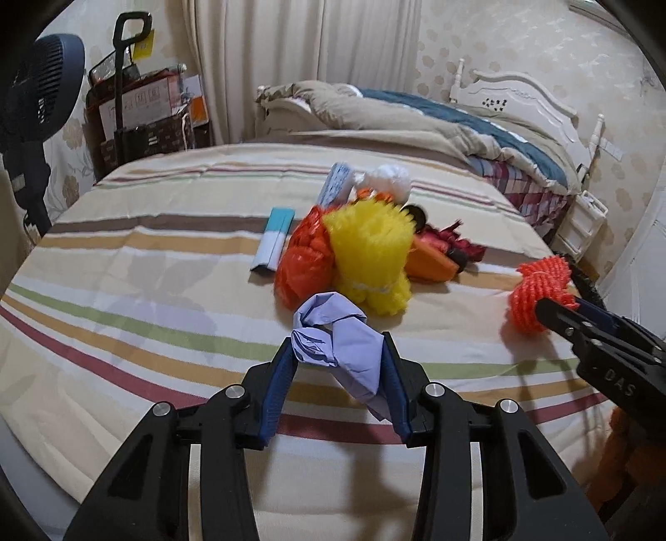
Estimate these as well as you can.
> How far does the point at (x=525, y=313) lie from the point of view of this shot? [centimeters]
About 14.9 cm
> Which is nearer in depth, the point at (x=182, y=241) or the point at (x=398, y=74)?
The point at (x=182, y=241)
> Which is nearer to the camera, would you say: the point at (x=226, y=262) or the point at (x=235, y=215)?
The point at (x=226, y=262)
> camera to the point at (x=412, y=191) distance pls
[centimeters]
About 31.7 cm
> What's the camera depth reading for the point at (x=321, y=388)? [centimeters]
About 13.5 cm
